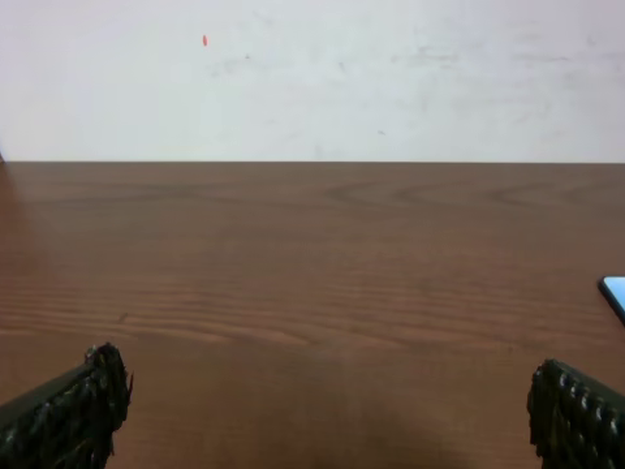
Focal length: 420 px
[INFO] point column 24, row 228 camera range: 498 mm.
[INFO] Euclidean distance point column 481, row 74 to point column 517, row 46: 52 mm.
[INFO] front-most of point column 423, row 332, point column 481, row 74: Point column 423, row 332.
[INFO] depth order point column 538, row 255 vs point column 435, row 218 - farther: Point column 435, row 218.
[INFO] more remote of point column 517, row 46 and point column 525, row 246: Point column 517, row 46.
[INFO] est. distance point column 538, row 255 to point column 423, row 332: 165 mm.
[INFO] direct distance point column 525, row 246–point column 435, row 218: 99 mm.
